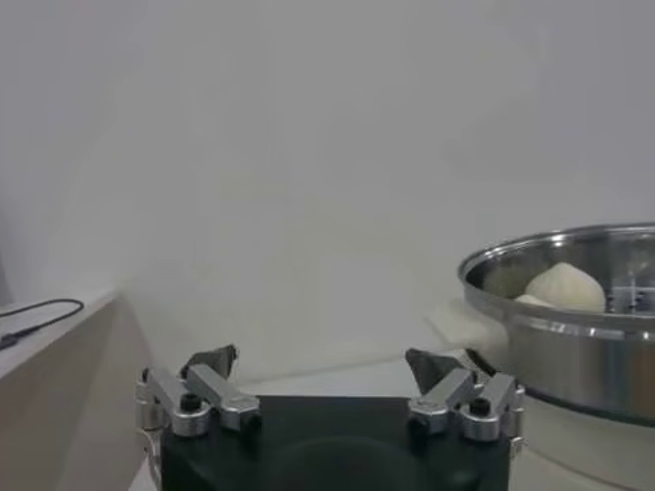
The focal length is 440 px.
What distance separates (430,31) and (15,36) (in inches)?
25.81

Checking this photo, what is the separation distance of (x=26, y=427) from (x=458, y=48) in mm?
964

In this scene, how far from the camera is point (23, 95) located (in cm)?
68.6

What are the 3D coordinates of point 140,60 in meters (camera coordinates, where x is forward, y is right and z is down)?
(0.681, -0.295, -0.291)

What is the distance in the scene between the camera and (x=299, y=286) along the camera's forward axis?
0.717m

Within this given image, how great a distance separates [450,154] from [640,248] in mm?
295

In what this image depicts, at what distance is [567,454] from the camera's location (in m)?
0.332

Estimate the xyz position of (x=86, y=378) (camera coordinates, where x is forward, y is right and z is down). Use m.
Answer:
(0.732, -0.418, 0.229)

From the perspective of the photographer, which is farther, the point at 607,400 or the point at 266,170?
the point at 266,170

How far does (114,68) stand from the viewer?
0.682 metres

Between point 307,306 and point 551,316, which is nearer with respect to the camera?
point 551,316

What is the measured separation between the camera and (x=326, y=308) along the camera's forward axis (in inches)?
28.37

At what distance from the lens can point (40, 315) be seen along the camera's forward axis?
0.564 meters

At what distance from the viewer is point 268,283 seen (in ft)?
2.349

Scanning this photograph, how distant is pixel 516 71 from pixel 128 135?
0.616 m

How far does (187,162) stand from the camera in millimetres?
696

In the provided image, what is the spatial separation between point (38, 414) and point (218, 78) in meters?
0.656

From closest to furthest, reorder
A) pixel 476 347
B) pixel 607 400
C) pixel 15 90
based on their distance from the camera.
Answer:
pixel 607 400 < pixel 476 347 < pixel 15 90

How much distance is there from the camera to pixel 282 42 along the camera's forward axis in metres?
0.680

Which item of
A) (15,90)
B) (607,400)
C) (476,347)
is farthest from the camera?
(15,90)

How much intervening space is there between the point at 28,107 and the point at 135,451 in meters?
0.609

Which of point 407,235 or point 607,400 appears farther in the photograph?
point 407,235

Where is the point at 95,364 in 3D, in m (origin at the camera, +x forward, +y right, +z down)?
(0.730, -0.400, 0.205)
